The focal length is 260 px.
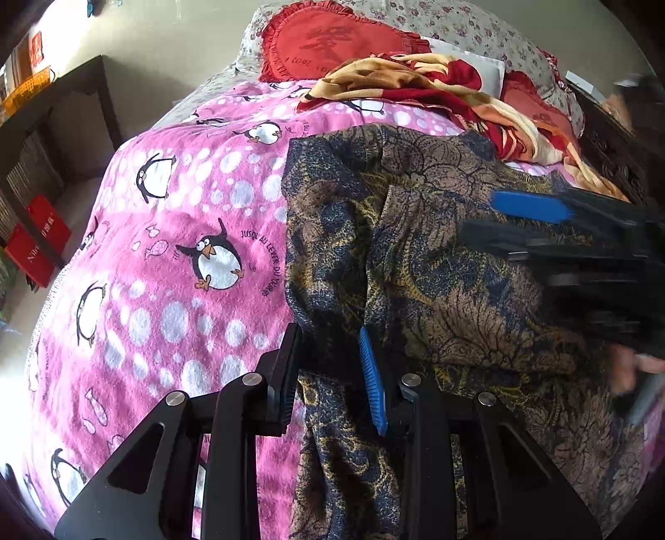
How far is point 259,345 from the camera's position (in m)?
0.141

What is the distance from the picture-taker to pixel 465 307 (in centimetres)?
15.0

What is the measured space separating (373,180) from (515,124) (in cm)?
26.0

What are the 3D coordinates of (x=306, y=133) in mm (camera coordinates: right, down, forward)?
(-20, -126, 207)

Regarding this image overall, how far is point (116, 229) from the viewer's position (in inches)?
7.09

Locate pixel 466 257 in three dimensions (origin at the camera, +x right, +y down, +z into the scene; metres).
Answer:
(0.095, -0.010, 0.159)

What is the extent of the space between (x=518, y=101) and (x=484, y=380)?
89.5 cm

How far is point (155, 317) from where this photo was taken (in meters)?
0.129

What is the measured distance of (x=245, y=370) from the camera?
0.132 metres

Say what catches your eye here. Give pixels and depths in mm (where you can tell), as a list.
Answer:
- red heart-shaped frilled cushion [333,46]
- crumpled red-and-tan blanket [419,89]: 229 mm
- pale floral-print quilt [469,25]
- dark navy-and-brown floral-patterned garment [437,257]: 157 mm
- white pillow [491,73]
- plain cream wall [175,46]

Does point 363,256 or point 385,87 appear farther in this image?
point 385,87

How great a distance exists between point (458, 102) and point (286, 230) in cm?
25.9

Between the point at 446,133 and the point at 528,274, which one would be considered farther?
the point at 446,133

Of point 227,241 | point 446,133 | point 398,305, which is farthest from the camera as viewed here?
point 446,133

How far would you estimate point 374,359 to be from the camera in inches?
3.58

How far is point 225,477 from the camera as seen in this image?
0.137 feet

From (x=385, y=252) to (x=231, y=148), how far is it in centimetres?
15.8

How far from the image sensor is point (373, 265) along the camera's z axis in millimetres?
152
